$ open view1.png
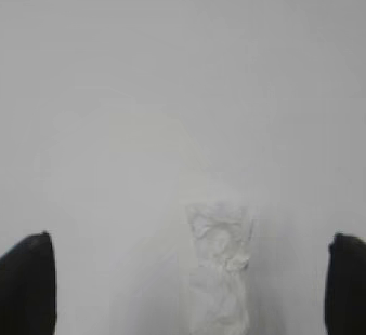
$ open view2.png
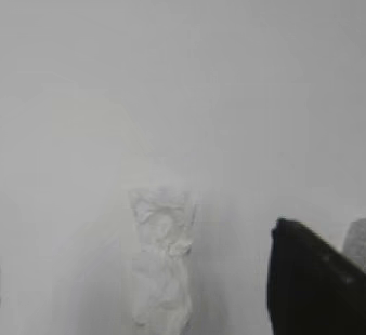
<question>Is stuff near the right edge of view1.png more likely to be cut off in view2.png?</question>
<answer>No.</answer>
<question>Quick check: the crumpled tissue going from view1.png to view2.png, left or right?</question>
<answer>Left.</answer>
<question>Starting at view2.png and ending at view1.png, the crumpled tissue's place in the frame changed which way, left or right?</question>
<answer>Right.</answer>
